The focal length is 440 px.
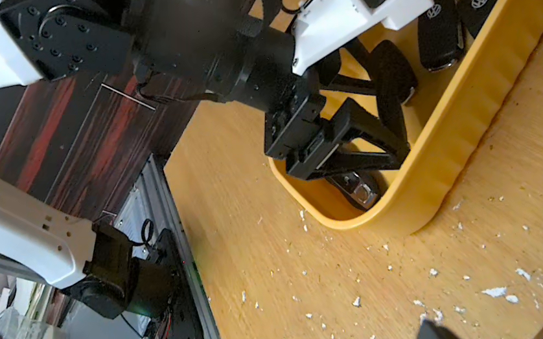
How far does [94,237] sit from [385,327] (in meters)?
0.34

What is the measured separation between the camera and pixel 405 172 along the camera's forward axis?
0.30 meters

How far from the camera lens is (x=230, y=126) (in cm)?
63.5

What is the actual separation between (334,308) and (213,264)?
7.91 inches

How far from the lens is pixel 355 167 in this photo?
1.150ft

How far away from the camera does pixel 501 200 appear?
1.051 feet

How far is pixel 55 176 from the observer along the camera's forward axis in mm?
783

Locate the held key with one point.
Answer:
(394, 72)

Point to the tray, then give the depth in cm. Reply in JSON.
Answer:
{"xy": [478, 98], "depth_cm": 31.0}

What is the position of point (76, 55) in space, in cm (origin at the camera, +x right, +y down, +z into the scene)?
(-12.4, -6.7, 25.3)

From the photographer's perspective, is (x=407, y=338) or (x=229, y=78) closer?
(x=229, y=78)

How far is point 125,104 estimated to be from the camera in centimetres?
77.2

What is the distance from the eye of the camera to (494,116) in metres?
0.34

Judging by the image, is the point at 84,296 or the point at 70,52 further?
the point at 84,296

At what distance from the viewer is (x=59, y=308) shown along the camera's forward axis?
880mm

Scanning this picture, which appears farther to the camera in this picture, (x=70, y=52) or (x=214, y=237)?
(x=214, y=237)

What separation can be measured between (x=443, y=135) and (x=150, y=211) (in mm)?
554

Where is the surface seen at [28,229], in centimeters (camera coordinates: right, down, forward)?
(-25.9, 6.0, 43.8)

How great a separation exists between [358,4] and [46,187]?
0.72 meters
